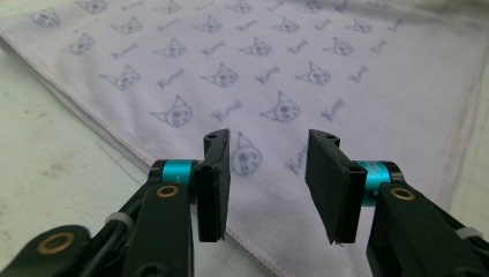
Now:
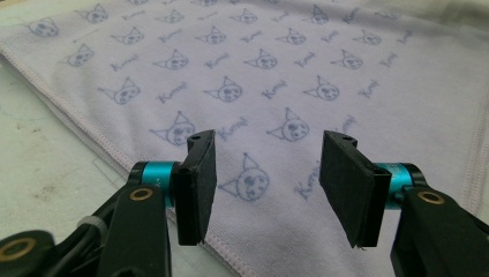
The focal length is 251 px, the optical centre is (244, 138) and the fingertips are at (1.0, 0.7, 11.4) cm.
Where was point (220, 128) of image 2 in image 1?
[216, 110]
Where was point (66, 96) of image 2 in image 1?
[69, 82]
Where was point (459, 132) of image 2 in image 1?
[442, 113]
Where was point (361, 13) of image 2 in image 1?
[353, 2]
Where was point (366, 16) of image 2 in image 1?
[358, 5]
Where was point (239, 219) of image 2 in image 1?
[233, 192]
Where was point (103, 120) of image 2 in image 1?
[105, 104]
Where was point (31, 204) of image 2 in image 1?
[41, 181]
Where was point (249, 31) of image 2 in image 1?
[244, 20]
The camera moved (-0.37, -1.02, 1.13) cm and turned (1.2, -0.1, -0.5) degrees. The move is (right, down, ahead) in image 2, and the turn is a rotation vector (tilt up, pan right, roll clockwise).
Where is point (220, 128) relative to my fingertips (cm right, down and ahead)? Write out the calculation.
In image 1: (216, 110)
Lens distortion: small
Corrected for the turn = (216, 110) rotated by (-1.2, 0.1, 0.5) degrees = (217, 115)
Parallax in y = 115 − 128 = -13 px
Pixels from centre = 115 − 138 = -23 px
Depth = (focal length × move down − pixels from centre × move ahead) ÷ parallax = (251 × (-1.02) − (-23) × 1.13) ÷ (-13) = (-256.02 − (-25.99)) ÷ (-13) = -230.03 ÷ (-13) = 17.7 cm
Right of the camera = (x − centre x) × depth ÷ focal length = (220 − 244) × 17.7 ÷ 251 = -1.7 cm
Down from the camera = (y − centre y) × depth ÷ focal length = (128 − 138) × 17.7 ÷ 251 = -0.7 cm
Offset = (right, down, depth) − fingertips = (-1.7, -0.7, 17.7) − (1.0, 0.7, 11.4) = (-2.7, -1.4, 6.3) cm
If I closed now, would that point be between the fingertips? no
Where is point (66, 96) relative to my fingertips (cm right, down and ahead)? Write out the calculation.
In image 1: (69, 82)
Lens distortion: small
Corrected for the turn = (69, 82) rotated by (-1.2, 0.1, 0.5) degrees = (71, 86)
Parallax in y = 86 − 96 = -10 px
Pixels from centre = 86 − 138 = -52 px
Depth = (focal length × move down − pixels from centre × move ahead) ÷ parallax = (251 × (-1.02) − (-52) × 1.13) ÷ (-10) = (-256.02 − (-58.76)) ÷ (-10) = -197.26 ÷ (-10) = 19.7 cm
Right of the camera ≈ -14.2 cm
Down from the camera ≈ -3.3 cm
Offset = (right, down, depth) − fingertips = (-14.2, -3.3, 19.7) − (1.0, 0.7, 11.4) = (-15.2, -4.0, 8.3) cm
If I closed now, would that point be between the fingertips? no
